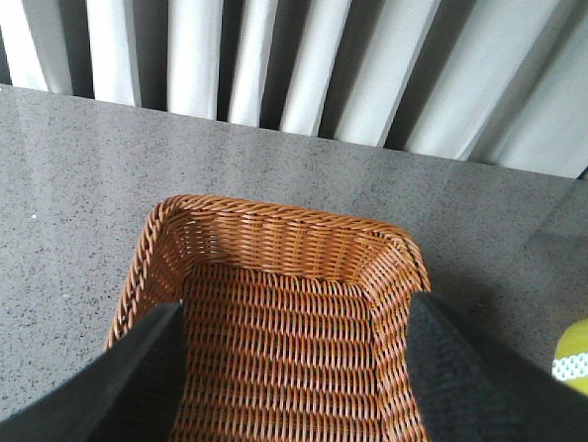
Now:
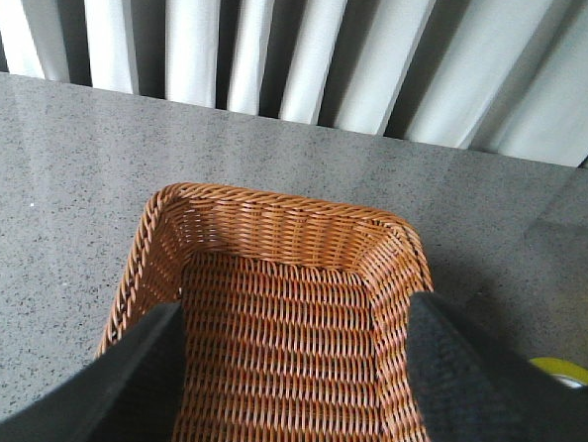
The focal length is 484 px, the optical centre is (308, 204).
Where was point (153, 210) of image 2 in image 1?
[155, 222]
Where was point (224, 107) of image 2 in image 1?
[225, 119]
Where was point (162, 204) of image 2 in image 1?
[164, 216]
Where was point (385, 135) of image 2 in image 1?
[385, 146]
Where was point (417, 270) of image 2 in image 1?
[417, 281]
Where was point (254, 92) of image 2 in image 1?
[256, 104]
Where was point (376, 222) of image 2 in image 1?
[377, 233]
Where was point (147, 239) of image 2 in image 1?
[148, 250]
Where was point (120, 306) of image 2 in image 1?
[121, 318]
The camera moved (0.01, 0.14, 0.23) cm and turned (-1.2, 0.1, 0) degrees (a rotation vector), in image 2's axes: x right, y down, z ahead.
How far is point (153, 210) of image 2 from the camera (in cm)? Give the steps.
In image 1: (155, 222)
Lens distortion: small
Without the rotation = (155, 222) rotated by (1.2, -0.1, 0) degrees = (154, 212)
Parallax in y = 212 − 210 = 2 px, too small to triangulate
Depth ≈ 40.2 cm
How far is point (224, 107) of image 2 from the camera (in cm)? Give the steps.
In image 1: (225, 119)
Lens distortion: small
Without the rotation = (225, 119) rotated by (1.2, -0.1, 0) degrees = (224, 108)
Parallax in y = 108 − 107 = 1 px, too small to triangulate
Depth ≈ 64.7 cm
